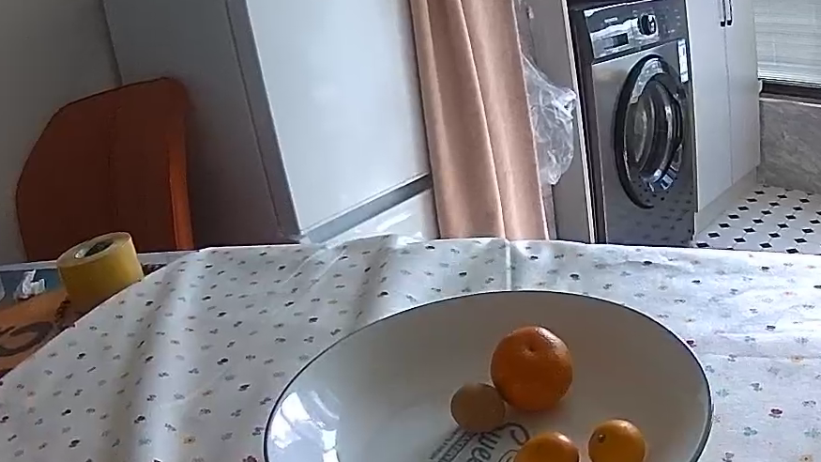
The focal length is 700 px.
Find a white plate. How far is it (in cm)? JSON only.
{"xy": [368, 453], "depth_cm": 34.5}
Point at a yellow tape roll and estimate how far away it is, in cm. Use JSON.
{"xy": [97, 267], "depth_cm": 60.0}
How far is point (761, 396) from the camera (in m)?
0.34
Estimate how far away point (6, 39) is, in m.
1.15
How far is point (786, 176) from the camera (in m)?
2.50
